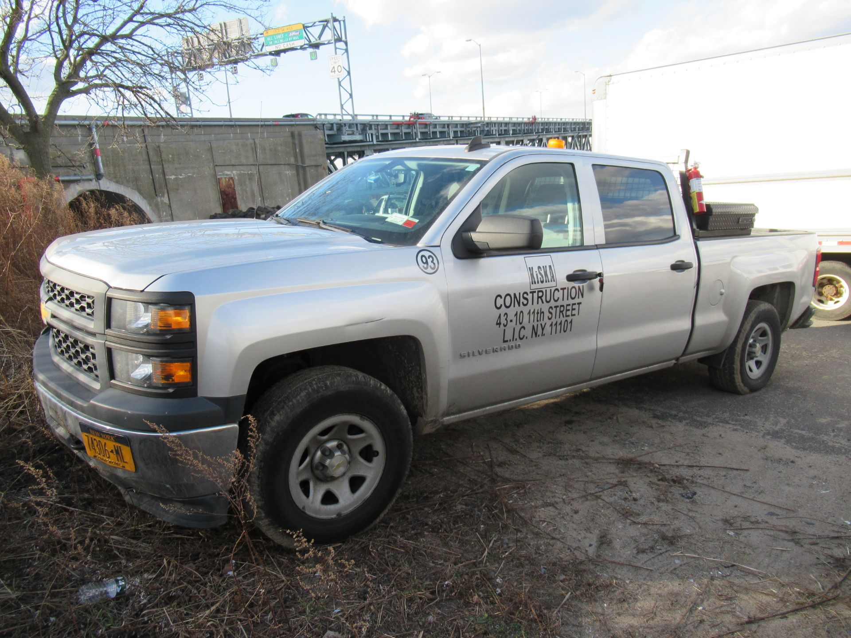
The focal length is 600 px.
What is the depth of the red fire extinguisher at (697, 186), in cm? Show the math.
Opposite edges: (692, 166), (701, 214)
Real size ≈ 36.8 cm
Apparent size = √((701 − 692)² + (214 − 166)²) = 49 px
Distance = focal length × real size / apparent size = 600 × 36.8 / 49 = 450.6 cm
